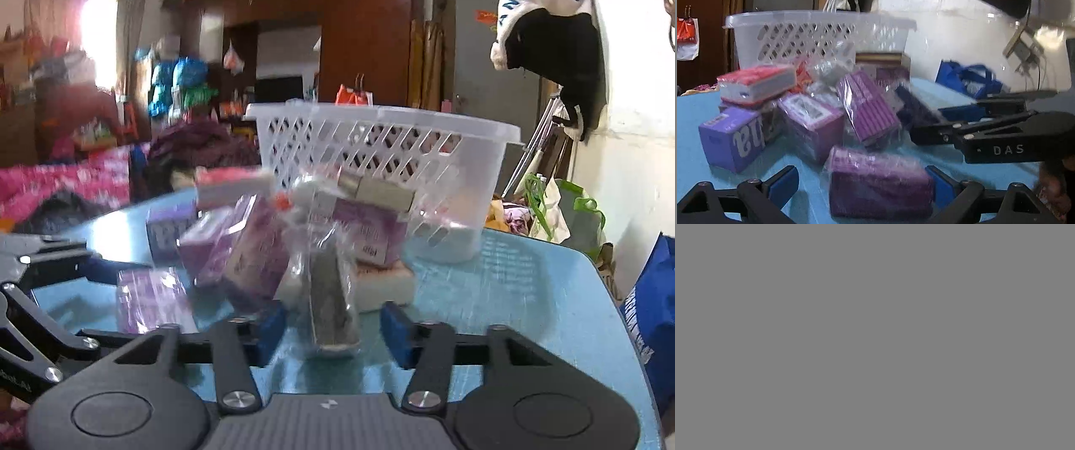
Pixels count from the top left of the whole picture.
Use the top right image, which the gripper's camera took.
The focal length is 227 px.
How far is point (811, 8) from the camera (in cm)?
255.3
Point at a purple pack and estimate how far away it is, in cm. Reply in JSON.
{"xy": [880, 187], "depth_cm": 12.0}
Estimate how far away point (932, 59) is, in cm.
97.7
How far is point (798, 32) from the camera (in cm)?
26.4
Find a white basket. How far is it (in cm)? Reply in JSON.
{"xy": [818, 35], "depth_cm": 27.5}
